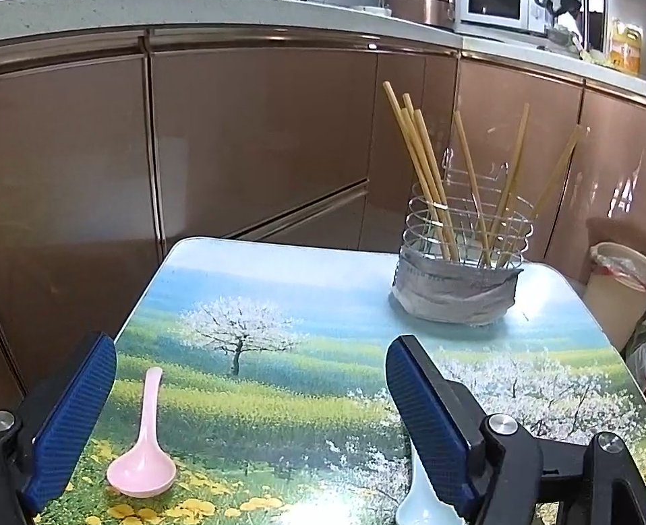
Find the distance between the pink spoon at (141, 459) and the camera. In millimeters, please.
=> Estimated at 258 mm.
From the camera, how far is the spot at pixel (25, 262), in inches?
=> The camera is 15.2 in from the spot at pixel (25, 262).
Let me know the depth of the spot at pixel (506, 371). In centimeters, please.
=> It's roughly 40.1 cm from the lens.
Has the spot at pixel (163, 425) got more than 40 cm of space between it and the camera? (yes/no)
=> No
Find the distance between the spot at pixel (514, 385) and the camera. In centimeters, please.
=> Its depth is about 38.3 cm.
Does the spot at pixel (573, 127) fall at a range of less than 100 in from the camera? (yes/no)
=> Yes
